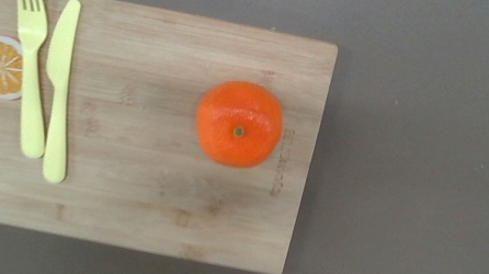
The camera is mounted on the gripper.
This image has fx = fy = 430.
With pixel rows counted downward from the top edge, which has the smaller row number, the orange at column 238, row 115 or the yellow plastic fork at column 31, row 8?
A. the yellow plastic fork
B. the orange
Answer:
A. the yellow plastic fork
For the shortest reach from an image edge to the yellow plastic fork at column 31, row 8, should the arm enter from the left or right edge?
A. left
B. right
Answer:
A. left
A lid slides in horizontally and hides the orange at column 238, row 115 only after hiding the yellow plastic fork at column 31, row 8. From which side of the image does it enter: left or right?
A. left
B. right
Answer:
A. left
